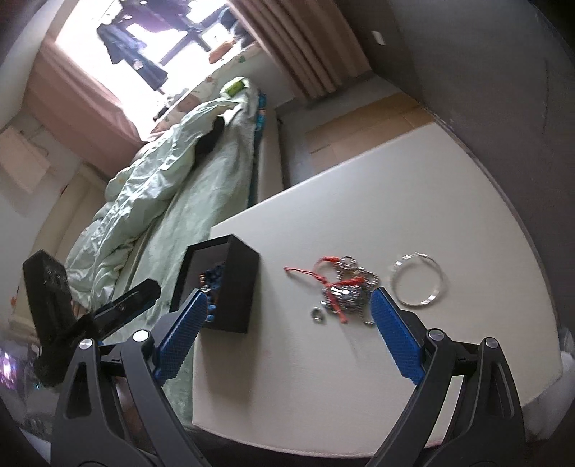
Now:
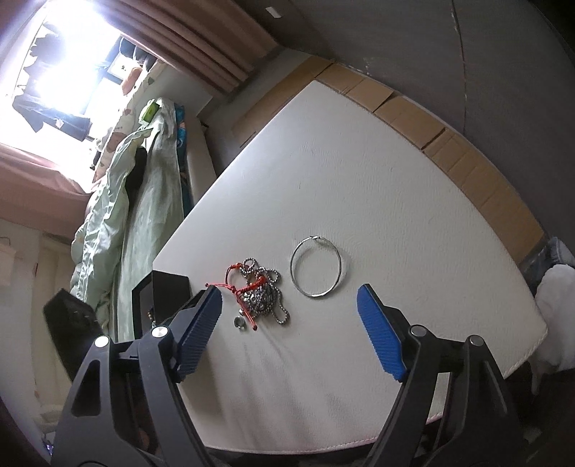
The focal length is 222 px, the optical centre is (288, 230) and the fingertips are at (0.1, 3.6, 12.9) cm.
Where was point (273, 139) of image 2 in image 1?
[386, 160]
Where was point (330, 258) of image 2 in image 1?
[431, 276]
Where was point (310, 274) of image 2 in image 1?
[409, 285]
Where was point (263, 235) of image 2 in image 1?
[369, 239]
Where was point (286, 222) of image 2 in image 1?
[397, 235]
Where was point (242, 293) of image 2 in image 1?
[332, 286]
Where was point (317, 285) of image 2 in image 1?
[413, 296]
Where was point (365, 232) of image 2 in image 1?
[464, 263]
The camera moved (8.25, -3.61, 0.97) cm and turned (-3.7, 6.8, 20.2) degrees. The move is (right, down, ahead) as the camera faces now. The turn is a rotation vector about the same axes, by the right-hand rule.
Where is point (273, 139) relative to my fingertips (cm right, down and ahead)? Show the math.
In image 1: (386, 160)
Lens distortion: too large to triangulate
Estimated depth ≈ 26.0 cm
Right of the camera ≈ -1.9 cm
Down from the camera ≈ -11.4 cm
Offset = (right, down, depth) − fingertips = (-1.9, -11.4, 26.0) − (0.1, 3.6, 12.9) = (-2.0, -15.0, 13.1) cm
Between the fingers? no
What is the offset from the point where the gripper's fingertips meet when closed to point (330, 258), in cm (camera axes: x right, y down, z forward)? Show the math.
In image 1: (431, 276)
Lens distortion: too large to triangulate
Estimated depth ≈ 17.8 cm
Right of the camera = (x − centre x) × depth ÷ focal length = (330 − 288) × 17.8 ÷ 222 = 3.4 cm
Down from the camera = (y − centre y) × depth ÷ focal length = (258 − 230) × 17.8 ÷ 222 = 2.2 cm
Offset = (right, down, depth) − fingertips = (3.4, 2.2, 17.8) − (0.1, 3.6, 12.9) = (3.3, -1.4, 4.9) cm
Between the fingers? no
